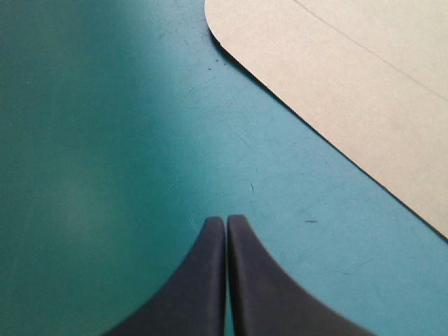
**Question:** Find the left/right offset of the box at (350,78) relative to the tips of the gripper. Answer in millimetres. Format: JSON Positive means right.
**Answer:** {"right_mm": 121}

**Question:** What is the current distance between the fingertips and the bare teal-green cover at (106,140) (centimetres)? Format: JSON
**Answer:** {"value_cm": 22.8}

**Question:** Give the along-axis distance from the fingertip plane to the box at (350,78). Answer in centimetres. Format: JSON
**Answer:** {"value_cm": 22.7}

